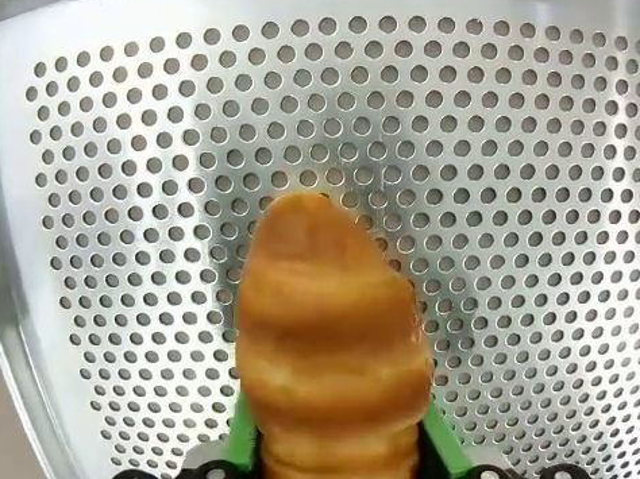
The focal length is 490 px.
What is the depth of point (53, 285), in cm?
14.7
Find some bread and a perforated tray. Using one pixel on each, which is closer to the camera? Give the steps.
Bread: pixel (332, 356), depth: about 10.7 cm
Perforated tray: pixel (536, 114), depth: about 13.0 cm
Depths: 10.7 < 13.0
Answer: bread
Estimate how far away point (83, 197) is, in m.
0.137
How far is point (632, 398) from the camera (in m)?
0.168
